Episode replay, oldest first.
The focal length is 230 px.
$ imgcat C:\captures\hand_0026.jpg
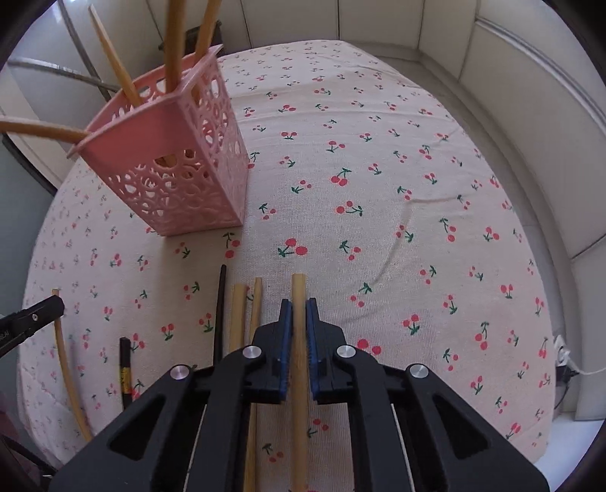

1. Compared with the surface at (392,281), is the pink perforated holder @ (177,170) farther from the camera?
no
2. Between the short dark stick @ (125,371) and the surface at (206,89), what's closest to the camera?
surface at (206,89)
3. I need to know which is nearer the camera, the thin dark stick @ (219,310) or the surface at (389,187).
thin dark stick @ (219,310)
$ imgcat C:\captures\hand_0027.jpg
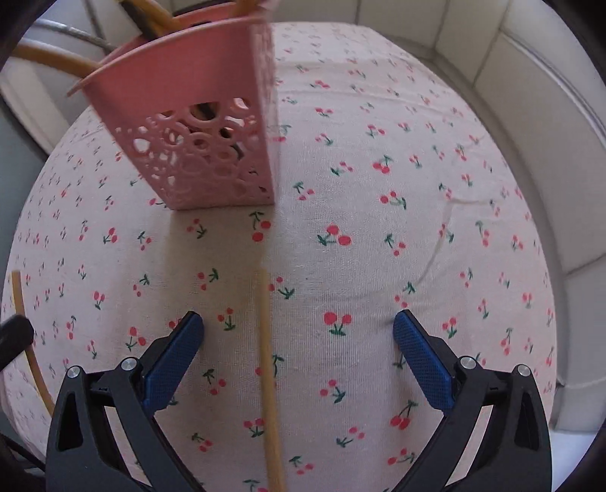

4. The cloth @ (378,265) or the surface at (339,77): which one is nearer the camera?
cloth @ (378,265)
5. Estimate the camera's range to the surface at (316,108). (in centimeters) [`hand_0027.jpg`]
16.2
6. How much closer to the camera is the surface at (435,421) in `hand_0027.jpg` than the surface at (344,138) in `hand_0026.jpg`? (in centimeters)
9.4
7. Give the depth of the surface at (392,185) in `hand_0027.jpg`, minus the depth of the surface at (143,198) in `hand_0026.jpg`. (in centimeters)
2.4
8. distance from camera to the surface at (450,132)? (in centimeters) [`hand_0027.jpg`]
16.0
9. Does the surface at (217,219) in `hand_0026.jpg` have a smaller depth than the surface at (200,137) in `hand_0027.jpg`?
no
